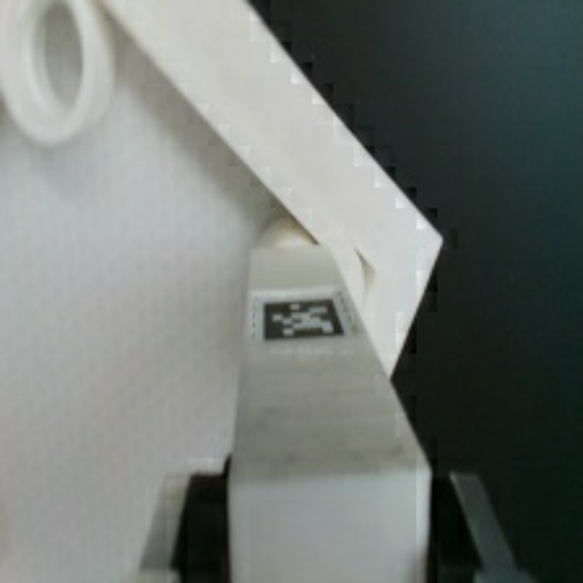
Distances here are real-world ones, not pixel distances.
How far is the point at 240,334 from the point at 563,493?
18.4 centimetres

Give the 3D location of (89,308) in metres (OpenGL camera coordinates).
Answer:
(-0.092, -0.005, -0.185)

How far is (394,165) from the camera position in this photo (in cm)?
18.9

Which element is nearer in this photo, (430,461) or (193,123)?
(193,123)

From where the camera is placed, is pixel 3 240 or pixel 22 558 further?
pixel 22 558

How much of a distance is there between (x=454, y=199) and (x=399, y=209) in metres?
0.046

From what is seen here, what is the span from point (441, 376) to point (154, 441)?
0.142 metres

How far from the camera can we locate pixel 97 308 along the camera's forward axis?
7.28 inches

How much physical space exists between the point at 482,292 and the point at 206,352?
0.443 feet

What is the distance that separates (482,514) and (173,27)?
0.418 ft

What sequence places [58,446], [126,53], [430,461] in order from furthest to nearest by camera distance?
[430,461] → [58,446] → [126,53]

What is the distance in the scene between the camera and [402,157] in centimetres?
18.8

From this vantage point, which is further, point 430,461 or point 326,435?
point 430,461

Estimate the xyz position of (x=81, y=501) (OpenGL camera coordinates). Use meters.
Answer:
(-0.103, -0.058, -0.199)

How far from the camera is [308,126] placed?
6.05 inches

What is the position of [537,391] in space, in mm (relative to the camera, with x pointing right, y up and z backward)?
(126, -31, -215)

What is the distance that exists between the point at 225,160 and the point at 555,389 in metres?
0.181

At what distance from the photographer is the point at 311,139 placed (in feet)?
0.507

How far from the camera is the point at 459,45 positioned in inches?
7.17

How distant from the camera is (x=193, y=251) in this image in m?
0.184

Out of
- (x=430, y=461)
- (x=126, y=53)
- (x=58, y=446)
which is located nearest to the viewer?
(x=126, y=53)

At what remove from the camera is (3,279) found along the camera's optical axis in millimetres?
180

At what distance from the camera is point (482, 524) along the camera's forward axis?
0.256 ft
